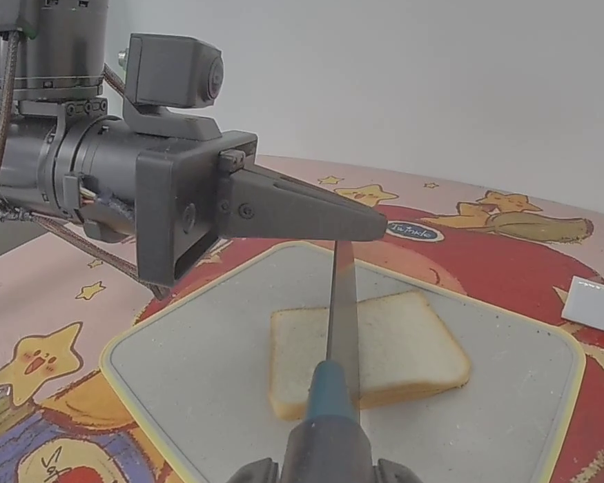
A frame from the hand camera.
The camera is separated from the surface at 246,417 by 166 millimeters.
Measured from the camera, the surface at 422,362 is 170 millimeters away.
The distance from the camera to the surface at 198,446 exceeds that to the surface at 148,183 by 38 millimeters.
